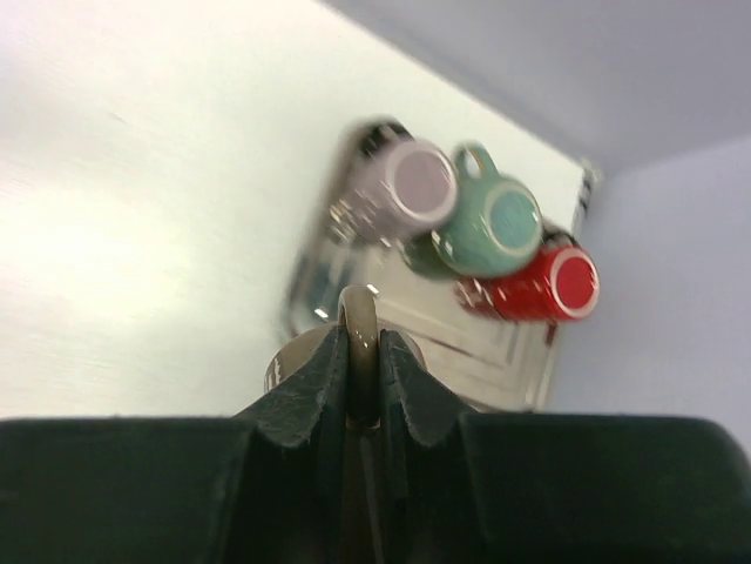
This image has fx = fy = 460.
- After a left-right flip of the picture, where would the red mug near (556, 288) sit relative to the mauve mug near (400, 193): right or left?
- Left
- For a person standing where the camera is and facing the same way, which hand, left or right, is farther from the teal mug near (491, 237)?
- Left
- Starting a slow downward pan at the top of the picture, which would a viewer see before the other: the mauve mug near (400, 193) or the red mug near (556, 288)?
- The mauve mug
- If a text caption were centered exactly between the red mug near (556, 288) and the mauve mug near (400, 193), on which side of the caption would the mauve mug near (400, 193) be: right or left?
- Left
